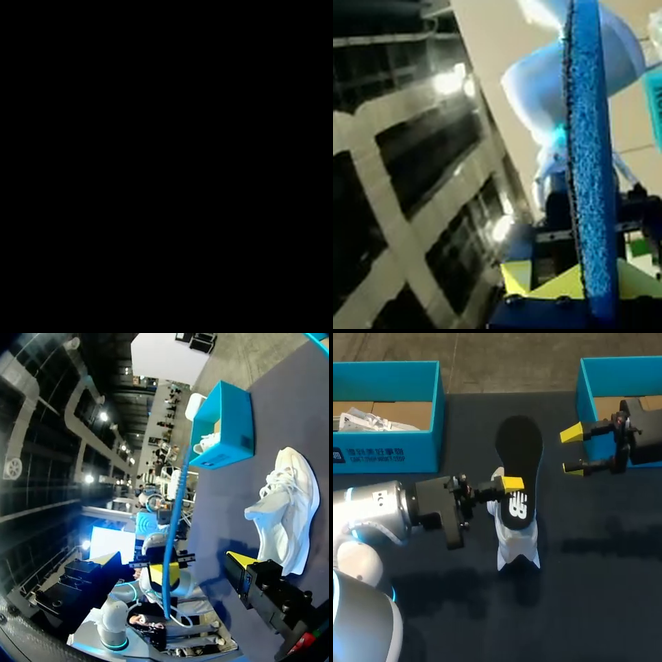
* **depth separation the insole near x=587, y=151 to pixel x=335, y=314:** 4.31 meters
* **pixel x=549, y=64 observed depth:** 0.41 meters
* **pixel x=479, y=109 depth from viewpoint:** 8.34 meters
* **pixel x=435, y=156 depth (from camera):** 7.46 meters
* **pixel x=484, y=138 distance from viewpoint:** 8.44 meters
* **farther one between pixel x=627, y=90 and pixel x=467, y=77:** pixel x=467, y=77
